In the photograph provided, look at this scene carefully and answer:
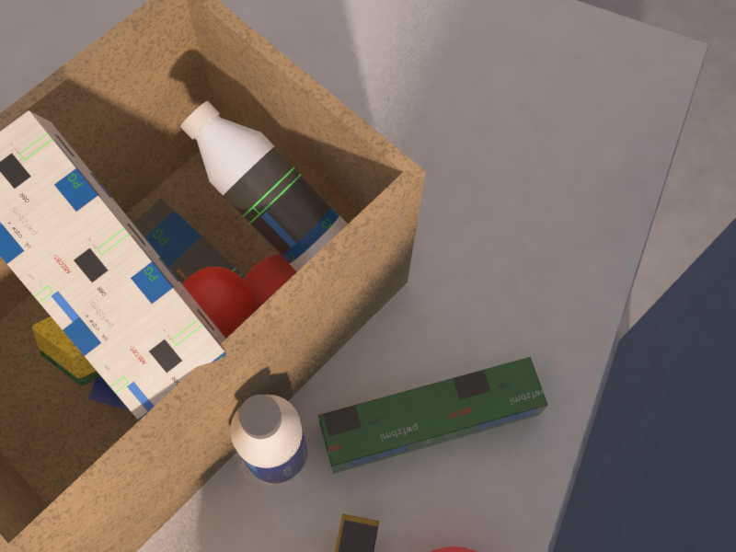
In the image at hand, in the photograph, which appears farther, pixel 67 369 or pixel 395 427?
pixel 395 427

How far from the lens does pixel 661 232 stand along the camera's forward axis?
185.6 cm

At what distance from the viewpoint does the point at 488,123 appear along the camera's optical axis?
0.902 metres

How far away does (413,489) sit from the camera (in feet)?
2.496

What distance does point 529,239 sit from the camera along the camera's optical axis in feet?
2.799

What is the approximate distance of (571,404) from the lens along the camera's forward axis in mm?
792

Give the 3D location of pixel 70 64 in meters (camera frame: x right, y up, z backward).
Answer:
(-0.227, 0.161, -0.659)

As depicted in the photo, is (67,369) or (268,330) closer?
(268,330)

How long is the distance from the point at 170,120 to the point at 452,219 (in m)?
0.287

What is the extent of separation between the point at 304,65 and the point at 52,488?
0.489 meters

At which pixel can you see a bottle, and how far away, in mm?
[263,187], 669 mm

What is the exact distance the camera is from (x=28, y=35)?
93.3cm

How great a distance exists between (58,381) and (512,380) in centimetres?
41.0

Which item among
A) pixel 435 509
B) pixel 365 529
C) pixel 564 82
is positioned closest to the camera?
pixel 365 529

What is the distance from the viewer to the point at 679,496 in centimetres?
100.0

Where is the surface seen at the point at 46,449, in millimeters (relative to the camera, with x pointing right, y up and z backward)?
(-284, -153, -765)

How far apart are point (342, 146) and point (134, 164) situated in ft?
0.766

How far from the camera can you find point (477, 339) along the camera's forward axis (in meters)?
0.814
